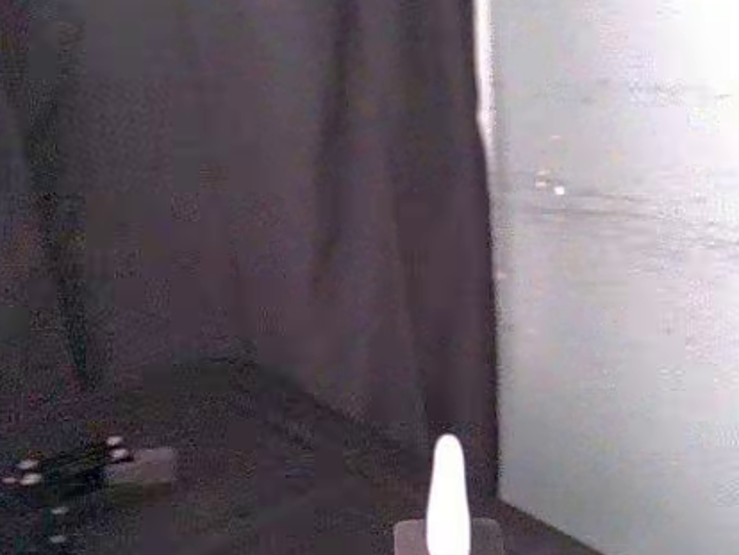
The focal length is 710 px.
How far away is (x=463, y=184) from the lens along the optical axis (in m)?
0.827

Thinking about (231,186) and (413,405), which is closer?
(231,186)

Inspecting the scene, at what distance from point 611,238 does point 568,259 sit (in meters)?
0.064

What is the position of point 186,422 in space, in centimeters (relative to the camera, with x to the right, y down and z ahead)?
(-17.7, 14.1, 68.9)

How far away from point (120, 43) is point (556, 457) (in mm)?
682

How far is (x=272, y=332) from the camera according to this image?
861 mm

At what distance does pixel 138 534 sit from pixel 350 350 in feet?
1.328

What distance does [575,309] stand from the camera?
795mm

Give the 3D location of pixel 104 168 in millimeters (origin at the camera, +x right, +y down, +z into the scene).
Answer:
(-274, -113, 738)

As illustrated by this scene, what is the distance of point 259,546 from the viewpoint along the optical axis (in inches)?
19.18

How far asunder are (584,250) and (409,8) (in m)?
0.334

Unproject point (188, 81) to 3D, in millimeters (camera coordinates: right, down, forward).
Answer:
(-190, -207, 748)

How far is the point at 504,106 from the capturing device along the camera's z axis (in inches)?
32.08

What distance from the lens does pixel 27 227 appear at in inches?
28.15

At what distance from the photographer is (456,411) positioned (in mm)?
899

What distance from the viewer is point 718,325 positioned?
0.663 m

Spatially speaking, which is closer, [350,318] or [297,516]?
[297,516]

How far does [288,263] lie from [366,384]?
188mm

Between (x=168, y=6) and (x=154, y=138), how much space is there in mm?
134

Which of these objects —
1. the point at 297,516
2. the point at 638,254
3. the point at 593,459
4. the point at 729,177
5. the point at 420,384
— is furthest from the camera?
the point at 420,384

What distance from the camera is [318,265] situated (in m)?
0.847

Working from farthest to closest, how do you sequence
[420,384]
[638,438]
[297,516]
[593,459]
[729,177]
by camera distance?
[420,384], [593,459], [638,438], [729,177], [297,516]

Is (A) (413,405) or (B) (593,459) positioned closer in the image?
(B) (593,459)
